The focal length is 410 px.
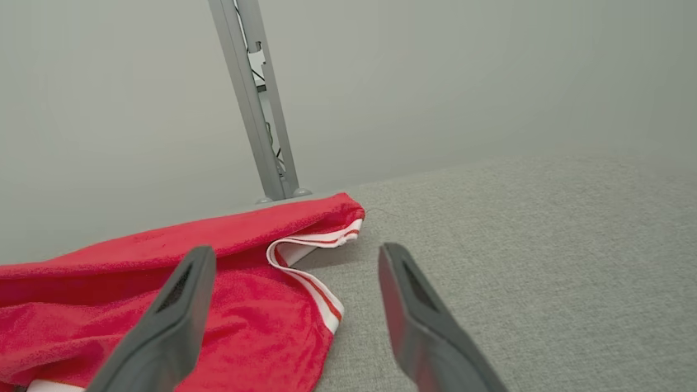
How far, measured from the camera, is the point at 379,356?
0.220 metres

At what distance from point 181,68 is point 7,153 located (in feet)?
1.163

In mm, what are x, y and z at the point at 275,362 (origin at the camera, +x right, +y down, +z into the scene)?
(-40, 93, 217)

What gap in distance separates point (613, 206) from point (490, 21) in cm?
41.7

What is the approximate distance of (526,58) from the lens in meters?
0.681

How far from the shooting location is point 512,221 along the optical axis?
331 millimetres

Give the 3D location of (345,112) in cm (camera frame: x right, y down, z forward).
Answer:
(-0.8, -13.7, 68.8)

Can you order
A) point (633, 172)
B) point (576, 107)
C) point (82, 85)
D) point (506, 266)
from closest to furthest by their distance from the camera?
point (506, 266) < point (633, 172) < point (82, 85) < point (576, 107)

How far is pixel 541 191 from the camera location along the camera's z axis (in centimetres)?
37.0

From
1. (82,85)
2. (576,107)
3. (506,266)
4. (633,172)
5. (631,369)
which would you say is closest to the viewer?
(631,369)

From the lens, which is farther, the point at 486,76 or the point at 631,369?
the point at 486,76

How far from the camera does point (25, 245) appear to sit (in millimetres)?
705

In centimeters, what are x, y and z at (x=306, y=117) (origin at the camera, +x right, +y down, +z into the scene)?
(-7.2, -13.1, 68.5)

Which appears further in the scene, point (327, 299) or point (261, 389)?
point (327, 299)

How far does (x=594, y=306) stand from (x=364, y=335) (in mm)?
128

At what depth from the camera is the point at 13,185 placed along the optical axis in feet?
2.146

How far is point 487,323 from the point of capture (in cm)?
23.6

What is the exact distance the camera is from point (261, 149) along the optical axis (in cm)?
69.6

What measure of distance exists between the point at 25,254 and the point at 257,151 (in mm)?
516

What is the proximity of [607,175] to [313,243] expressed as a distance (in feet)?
0.902

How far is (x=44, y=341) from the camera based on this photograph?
217mm

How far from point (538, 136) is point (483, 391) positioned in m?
0.745
